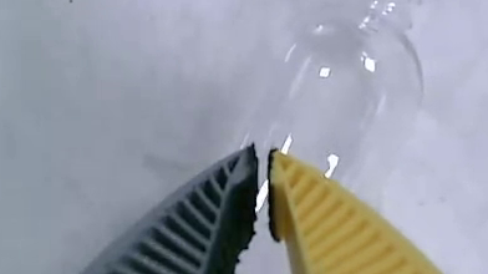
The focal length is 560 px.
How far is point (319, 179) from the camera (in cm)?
12.6
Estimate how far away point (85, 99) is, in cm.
17.8
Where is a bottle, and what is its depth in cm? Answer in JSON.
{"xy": [340, 103], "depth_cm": 17.0}
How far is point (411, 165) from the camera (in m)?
0.16
